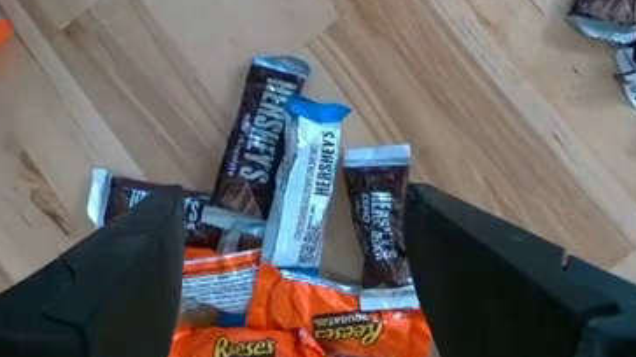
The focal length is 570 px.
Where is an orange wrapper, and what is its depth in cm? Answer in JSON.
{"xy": [384, 338], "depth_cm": 25.8}
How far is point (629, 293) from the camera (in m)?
0.065
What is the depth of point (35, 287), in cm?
6.6
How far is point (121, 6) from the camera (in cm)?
30.0
